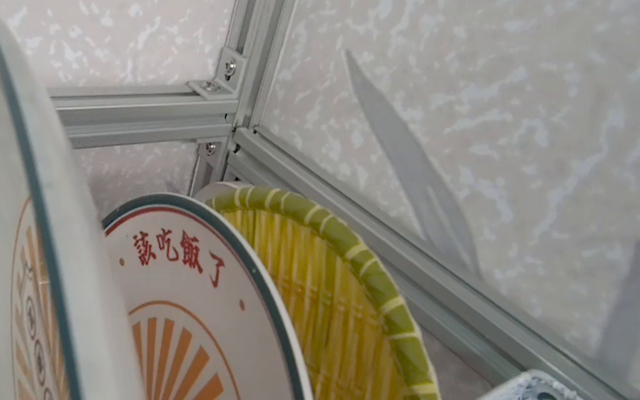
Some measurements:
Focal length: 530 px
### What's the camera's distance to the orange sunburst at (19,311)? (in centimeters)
about 15.9 centimeters

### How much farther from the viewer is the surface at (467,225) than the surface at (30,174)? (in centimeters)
about 28.7 centimeters

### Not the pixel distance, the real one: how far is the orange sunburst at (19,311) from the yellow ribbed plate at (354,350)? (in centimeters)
about 11.7 centimeters

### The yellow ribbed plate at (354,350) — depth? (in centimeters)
about 19.5 centimeters

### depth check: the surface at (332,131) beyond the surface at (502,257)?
yes

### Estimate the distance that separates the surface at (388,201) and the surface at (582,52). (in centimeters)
about 12.8 centimeters

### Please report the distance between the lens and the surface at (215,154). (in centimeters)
about 44.0 centimeters

